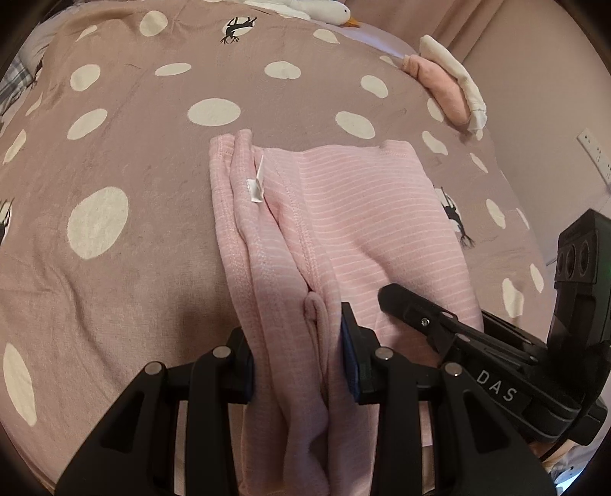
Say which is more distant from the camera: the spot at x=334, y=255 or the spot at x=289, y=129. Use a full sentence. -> Between the spot at x=289, y=129 and the spot at x=334, y=255, the one that lies farther from the camera is the spot at x=289, y=129.
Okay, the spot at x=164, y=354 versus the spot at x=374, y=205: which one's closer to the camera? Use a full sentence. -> The nearer to the camera, of the spot at x=164, y=354 and the spot at x=374, y=205, is the spot at x=164, y=354.
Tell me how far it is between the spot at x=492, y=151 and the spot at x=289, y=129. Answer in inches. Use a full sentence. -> The spot at x=289, y=129 lies at a distance from the spot at x=492, y=151 of about 28.0 inches.
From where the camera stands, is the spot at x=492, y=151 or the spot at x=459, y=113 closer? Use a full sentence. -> Of the two, the spot at x=492, y=151 and the spot at x=459, y=113, the one nearest the camera is the spot at x=459, y=113.
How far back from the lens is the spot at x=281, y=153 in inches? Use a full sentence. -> The camera depth at the spot at x=281, y=153 is 7.0 inches.
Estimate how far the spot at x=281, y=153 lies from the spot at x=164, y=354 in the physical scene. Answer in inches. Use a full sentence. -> The direct distance between the spot at x=164, y=354 and the spot at x=281, y=153 works out to 6.7 inches.
